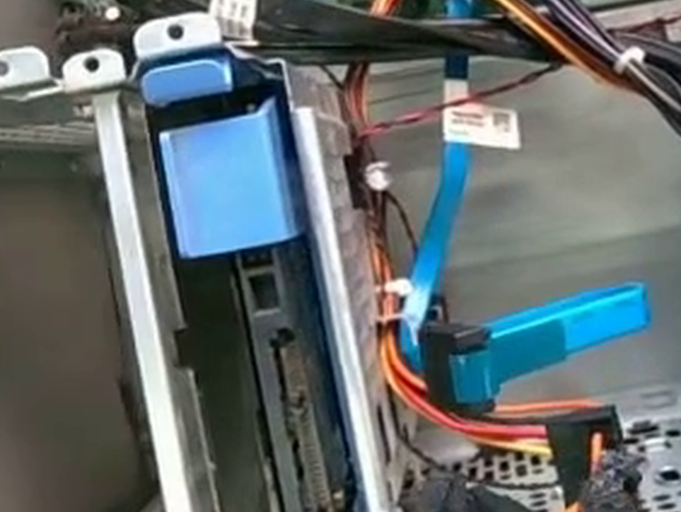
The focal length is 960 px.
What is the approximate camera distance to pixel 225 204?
0.640ft

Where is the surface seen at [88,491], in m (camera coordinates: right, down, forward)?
(-0.072, 0.068, 0.300)

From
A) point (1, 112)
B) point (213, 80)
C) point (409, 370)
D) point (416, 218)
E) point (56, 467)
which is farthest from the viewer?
point (416, 218)

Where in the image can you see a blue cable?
[530,336]

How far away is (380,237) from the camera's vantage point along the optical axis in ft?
0.90

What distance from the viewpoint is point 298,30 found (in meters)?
0.27

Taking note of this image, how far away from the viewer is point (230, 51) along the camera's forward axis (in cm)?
19.4

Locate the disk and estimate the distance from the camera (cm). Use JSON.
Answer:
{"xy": [278, 399], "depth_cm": 20.3}

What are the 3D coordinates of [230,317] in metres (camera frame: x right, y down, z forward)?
(-0.022, 0.012, 0.202)

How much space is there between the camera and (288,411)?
20.3 centimetres

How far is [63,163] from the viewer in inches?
12.97

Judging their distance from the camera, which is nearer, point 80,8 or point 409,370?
point 409,370

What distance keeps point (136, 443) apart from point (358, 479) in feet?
0.51

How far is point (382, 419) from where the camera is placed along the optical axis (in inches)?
9.10

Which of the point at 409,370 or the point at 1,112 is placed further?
the point at 409,370

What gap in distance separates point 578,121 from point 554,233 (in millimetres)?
41

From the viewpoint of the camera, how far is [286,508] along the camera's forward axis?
0.668 feet

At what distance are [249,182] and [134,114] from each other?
1.19 inches

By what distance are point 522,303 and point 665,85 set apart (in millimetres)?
110
